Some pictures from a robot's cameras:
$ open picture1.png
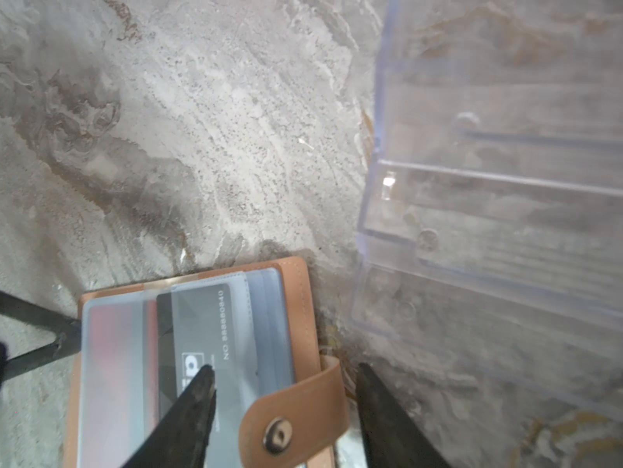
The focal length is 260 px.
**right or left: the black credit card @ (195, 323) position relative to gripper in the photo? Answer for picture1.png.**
left

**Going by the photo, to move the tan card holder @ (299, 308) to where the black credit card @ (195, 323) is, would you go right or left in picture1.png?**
left

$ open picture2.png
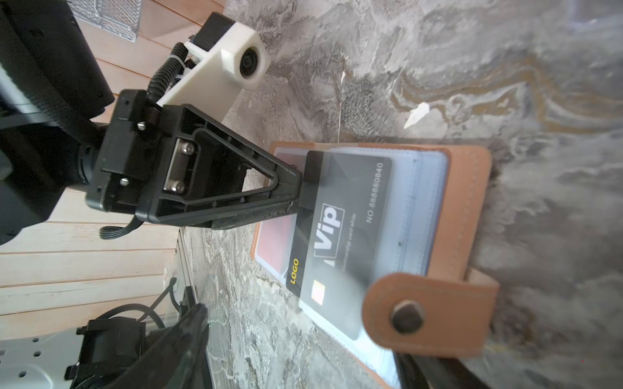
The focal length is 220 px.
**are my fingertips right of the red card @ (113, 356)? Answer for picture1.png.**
Yes

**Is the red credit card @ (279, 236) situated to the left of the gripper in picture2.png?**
Yes

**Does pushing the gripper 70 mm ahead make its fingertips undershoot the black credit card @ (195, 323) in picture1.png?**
No

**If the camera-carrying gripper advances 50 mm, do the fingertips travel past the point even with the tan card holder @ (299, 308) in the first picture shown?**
Yes

